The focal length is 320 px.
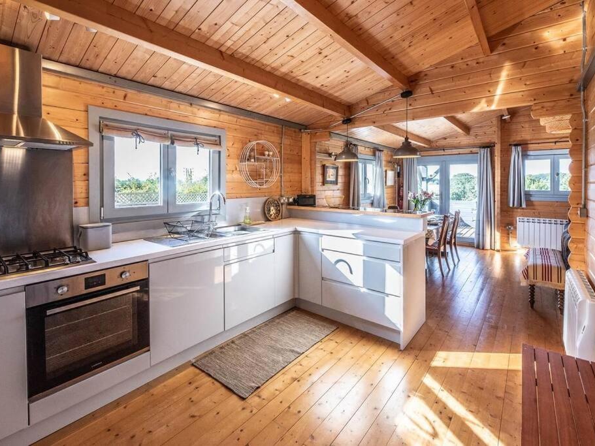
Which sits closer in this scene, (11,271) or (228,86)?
(11,271)

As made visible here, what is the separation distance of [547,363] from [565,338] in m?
1.01

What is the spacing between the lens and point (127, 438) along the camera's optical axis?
1826 mm

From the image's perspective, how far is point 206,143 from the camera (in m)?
3.32

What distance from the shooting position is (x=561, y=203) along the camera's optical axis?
637 cm

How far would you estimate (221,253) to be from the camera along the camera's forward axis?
2703 millimetres

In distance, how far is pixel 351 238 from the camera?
3.04 meters

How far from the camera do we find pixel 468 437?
1808 mm

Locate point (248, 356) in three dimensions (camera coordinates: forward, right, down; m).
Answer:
(2.65, -0.40, 1.09)

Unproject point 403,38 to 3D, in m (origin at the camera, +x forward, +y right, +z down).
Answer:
(3.02, 0.99, -1.72)

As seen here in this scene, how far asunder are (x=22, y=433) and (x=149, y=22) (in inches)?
100

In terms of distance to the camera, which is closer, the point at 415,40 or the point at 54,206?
the point at 54,206

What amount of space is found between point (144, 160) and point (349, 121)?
8.76 ft

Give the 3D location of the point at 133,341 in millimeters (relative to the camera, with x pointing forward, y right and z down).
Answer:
(2178, -1099, 792)

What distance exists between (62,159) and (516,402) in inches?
139

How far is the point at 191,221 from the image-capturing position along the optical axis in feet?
10.9

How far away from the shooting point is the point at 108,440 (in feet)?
5.94

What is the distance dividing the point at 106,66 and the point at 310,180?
2.81 meters

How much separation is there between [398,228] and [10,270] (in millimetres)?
3102

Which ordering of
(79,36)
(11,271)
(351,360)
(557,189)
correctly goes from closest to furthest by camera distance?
1. (11,271)
2. (79,36)
3. (351,360)
4. (557,189)

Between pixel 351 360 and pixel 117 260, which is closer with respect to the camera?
pixel 117 260

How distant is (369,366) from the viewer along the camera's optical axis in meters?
2.54

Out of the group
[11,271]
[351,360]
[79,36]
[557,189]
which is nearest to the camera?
[11,271]
